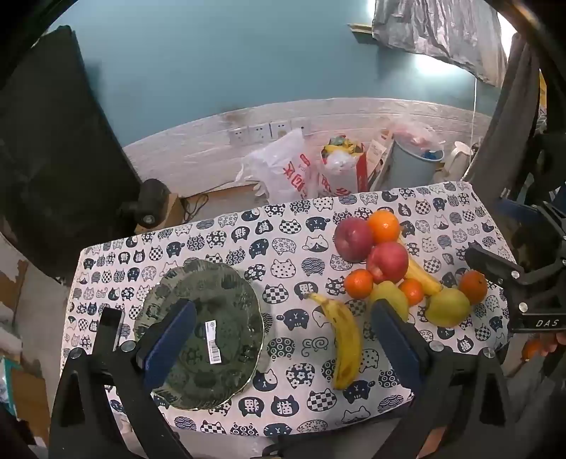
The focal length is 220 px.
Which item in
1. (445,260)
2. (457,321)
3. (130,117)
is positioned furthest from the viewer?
(130,117)

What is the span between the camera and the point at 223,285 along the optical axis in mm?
373

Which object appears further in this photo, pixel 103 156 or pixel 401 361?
pixel 103 156

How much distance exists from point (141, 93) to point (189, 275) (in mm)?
753

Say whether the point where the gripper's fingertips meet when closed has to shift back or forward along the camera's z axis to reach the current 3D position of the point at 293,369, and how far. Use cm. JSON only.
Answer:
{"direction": "forward", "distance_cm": 13.4}

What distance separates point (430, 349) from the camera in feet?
0.21

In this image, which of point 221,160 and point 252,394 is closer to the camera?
point 252,394

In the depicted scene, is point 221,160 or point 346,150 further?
point 221,160

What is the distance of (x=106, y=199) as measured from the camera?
25.49 inches

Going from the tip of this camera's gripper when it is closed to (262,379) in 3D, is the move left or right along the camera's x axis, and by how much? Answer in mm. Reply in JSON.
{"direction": "left", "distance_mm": 28}

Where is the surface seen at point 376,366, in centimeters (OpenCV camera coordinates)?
(14.0, 19.0, 25.9)

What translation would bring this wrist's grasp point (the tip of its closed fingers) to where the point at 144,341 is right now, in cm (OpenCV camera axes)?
(-5.9, 1.0, -5.8)

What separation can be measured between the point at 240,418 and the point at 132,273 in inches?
15.17

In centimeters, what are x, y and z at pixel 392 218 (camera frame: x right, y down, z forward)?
(19.5, -3.5, 34.8)

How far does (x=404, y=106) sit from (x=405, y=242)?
29.52 inches

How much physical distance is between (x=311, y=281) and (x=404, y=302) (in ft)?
0.51

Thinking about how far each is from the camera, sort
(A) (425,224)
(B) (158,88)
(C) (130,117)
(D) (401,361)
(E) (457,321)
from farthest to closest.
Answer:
(C) (130,117)
(B) (158,88)
(A) (425,224)
(E) (457,321)
(D) (401,361)

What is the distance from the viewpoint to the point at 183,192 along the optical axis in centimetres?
100.0

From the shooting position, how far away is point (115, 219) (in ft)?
2.30

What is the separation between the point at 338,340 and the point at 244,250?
0.751 ft

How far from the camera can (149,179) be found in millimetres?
877

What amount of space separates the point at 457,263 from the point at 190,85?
3.190ft

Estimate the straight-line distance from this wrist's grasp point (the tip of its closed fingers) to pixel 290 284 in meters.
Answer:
0.22

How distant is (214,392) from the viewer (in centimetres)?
25.6

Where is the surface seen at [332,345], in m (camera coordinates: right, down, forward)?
(0.075, 0.161, 0.291)

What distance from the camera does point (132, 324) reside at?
13.78 inches

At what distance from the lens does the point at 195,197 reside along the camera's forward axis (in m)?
1.04
